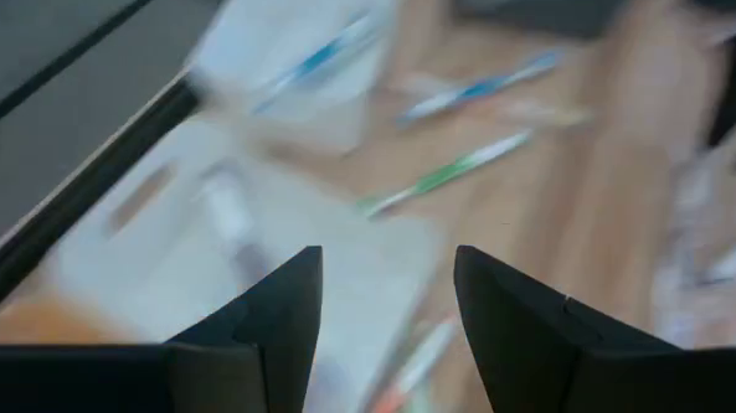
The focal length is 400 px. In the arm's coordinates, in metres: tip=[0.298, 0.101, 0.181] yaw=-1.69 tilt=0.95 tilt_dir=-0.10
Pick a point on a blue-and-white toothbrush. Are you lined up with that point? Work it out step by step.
Blue-and-white toothbrush: pixel (547, 60)
Where the gripper would land, going straight down: (382, 379)
Offset right in the image ≈ 0.182 m
Offset up in the image ≈ 0.302 m
Image right, in the arm's axes = (cos(yaw), sin(yaw)) = (cos(-1.69), sin(-1.69)) = (-0.119, -0.993)
Image up, in the arm's axes = (-sin(yaw), cos(yaw)) = (0.993, -0.119)
Move = offset right · image right + offset up · image up = 0.182 · (-0.119, -0.993) + 0.302 · (0.993, -0.119) = (0.278, -0.217) m
Target = tip + move = (0.298, 0.101) + (0.278, -0.217) = (0.576, -0.116) m
Length of the move = √(0.278² + (-0.217)²) = 0.353 m
Lined up (within 0.02 m)? 0.353 ≥ 0.02, so no
